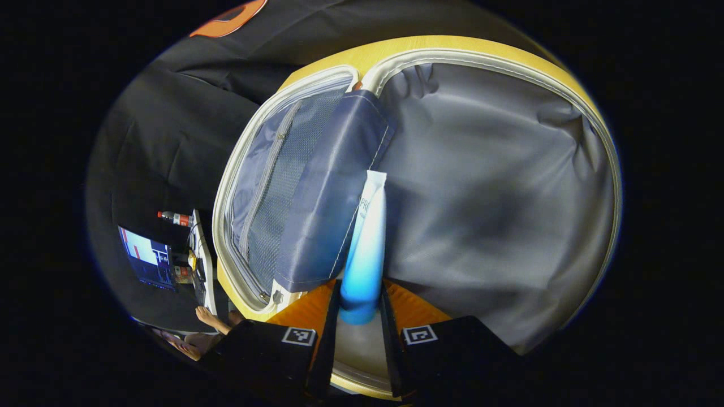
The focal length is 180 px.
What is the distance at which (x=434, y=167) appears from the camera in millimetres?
121

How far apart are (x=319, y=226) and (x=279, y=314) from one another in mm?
64

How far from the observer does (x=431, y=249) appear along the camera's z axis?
113mm

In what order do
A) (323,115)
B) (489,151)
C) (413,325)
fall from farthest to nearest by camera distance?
(323,115), (489,151), (413,325)

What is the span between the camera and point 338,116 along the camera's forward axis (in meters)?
0.104

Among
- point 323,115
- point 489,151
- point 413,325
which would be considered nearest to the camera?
point 413,325

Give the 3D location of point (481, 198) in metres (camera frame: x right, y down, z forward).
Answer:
(0.080, -0.005, 0.101)

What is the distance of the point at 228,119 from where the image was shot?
470 millimetres

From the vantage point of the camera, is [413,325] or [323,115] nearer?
[413,325]

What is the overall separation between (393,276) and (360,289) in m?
0.032

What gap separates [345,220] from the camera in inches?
4.51

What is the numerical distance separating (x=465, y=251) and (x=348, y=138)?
0.363 feet

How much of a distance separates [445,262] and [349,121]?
0.399ft

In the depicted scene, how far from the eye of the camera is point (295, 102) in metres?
0.192

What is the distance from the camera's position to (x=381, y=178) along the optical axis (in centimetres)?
11.1

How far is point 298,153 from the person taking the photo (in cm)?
17.6

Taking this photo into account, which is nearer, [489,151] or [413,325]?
[413,325]

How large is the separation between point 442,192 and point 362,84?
0.347 ft

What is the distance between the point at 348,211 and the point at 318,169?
0.035m

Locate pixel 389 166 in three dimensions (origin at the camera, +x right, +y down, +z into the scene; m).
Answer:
(0.022, -0.034, 0.136)

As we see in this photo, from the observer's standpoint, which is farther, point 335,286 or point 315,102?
point 315,102

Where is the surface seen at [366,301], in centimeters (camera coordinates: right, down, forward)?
(0.4, 7.2, 10.3)

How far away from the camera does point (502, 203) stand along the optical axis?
9.1 centimetres
